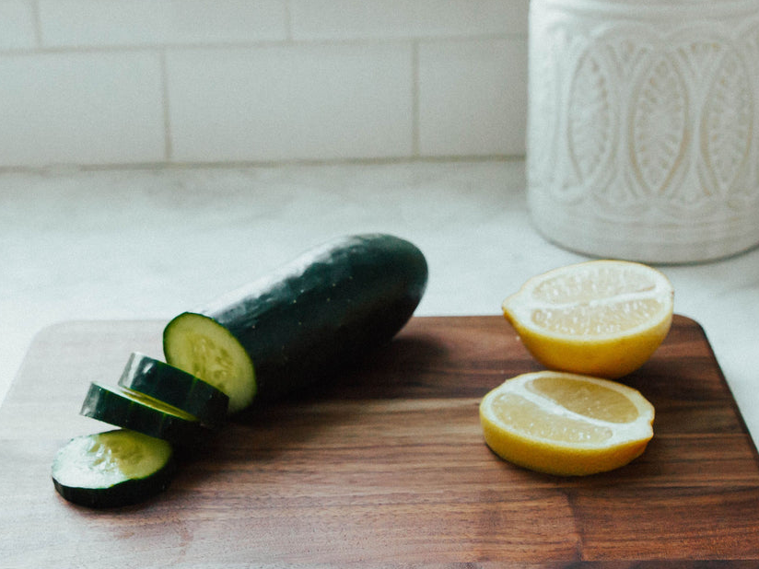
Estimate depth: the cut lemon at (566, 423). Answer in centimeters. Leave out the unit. 72.8
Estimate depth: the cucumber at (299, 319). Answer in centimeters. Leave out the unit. 78.1
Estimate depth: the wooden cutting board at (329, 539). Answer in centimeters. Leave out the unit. 69.1
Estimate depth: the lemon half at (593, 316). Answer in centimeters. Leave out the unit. 78.0
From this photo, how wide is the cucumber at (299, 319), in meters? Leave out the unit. 0.048
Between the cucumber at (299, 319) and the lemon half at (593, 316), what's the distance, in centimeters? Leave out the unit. 12.0
